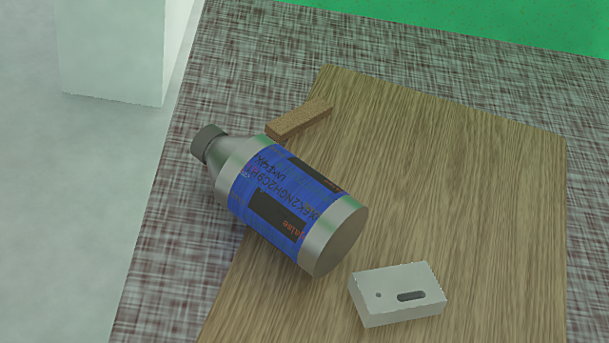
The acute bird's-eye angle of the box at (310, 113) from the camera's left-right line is 46 degrees.
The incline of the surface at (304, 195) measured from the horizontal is 18 degrees.
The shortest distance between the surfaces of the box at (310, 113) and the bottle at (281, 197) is 1.8 in.
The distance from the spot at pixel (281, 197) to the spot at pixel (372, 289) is 3.6 in.
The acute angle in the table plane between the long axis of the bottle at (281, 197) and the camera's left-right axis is 40 degrees.
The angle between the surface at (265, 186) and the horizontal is 39 degrees.
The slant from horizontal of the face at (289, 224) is 60 degrees.
